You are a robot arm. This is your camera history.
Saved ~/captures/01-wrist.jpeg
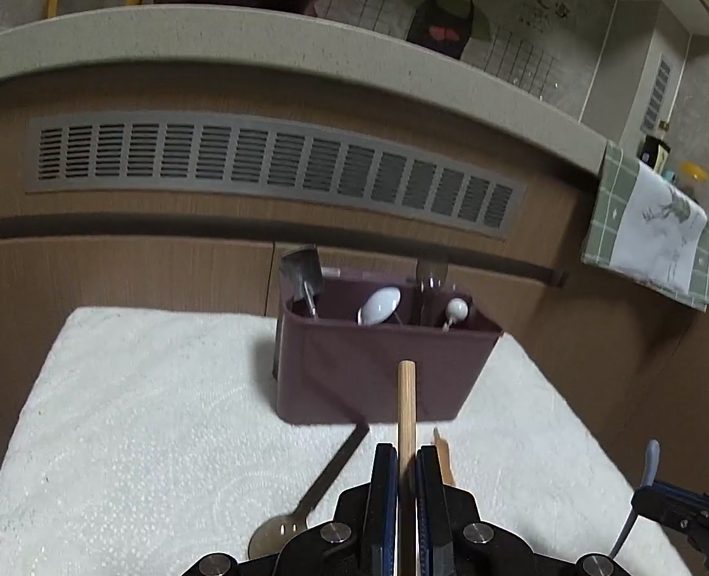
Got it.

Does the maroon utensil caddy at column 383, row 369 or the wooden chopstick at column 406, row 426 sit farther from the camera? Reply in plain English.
The maroon utensil caddy is farther.
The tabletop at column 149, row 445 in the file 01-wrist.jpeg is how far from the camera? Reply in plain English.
0.255 m.
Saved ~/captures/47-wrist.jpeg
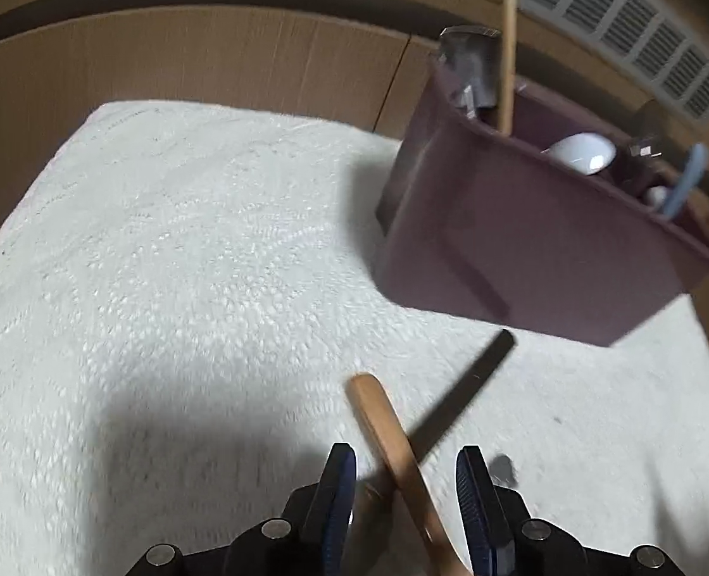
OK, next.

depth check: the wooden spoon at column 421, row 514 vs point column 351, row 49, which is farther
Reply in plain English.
Farther: point column 351, row 49
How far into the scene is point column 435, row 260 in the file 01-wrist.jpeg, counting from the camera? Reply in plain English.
0.360 m, roughly.
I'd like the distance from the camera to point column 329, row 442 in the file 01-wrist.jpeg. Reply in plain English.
Roughly 0.305 m from the viewpoint.
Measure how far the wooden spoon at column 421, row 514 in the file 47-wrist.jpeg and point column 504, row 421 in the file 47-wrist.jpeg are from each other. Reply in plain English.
Estimated: 0.067 m.
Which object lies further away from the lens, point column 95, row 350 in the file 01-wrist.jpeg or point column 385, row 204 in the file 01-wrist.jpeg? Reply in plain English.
Point column 385, row 204 in the file 01-wrist.jpeg, I'd say.
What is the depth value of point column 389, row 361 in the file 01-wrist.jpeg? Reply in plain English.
That's 0.300 m.
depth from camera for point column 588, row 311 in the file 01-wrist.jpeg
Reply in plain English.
It's about 0.602 m away.
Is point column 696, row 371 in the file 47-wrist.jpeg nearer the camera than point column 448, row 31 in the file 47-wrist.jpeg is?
No.
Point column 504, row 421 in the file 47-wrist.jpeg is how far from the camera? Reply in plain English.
About 0.169 m from the camera.
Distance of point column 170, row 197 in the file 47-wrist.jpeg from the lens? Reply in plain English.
That's 0.204 m.
